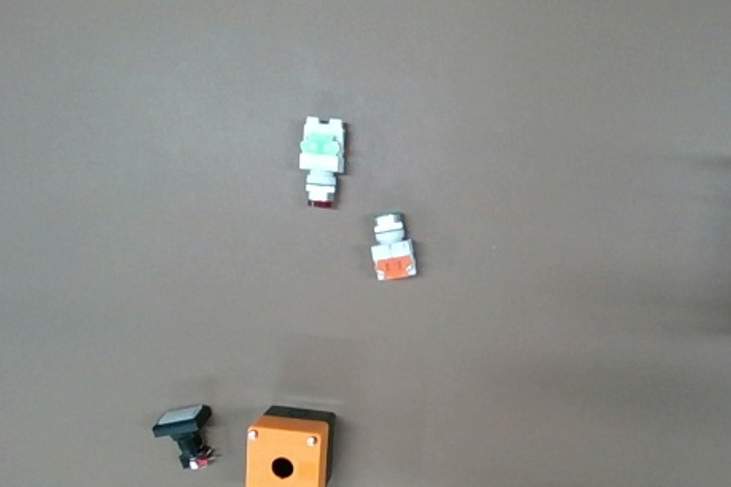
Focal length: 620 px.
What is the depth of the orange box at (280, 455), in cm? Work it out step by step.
Actual size ≈ 7.9 cm
Edge pixels: (247, 453), (330, 459)
Size in the image = √((330 − 247)² + (459 − 453)²) = 83 px
Depth = focal length × actual size ÷ size in the image = 620 × 7.9 ÷ 83 = 59.0 cm
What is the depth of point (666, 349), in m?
0.616
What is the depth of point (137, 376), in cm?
65.0
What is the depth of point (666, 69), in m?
0.573
